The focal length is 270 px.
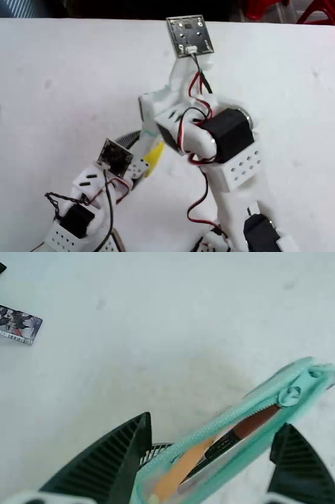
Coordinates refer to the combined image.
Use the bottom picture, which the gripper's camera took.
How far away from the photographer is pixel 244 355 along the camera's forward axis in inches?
14.54

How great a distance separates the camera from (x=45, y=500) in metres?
0.07

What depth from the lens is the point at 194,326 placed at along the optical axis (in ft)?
1.32

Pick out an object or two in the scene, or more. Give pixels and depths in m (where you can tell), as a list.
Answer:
- card (7, 321): 0.447 m
- pouch (231, 431)

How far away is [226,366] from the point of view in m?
0.37

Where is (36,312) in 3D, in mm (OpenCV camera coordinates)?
(-230, -116, 474)

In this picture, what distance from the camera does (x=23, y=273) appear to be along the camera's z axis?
51.2cm

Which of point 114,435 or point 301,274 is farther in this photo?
point 301,274

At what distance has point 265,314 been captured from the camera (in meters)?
0.38

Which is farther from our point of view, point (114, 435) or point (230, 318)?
point (230, 318)

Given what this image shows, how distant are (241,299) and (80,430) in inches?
11.79

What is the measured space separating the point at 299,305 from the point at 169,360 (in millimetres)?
195

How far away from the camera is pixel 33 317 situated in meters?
0.46

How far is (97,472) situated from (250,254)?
0.43m

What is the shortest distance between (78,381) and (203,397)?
19.1 cm

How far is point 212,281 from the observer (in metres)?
0.42

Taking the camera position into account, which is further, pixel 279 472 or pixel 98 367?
pixel 98 367

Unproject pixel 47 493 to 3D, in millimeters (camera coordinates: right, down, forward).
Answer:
(-33, 32, 76)
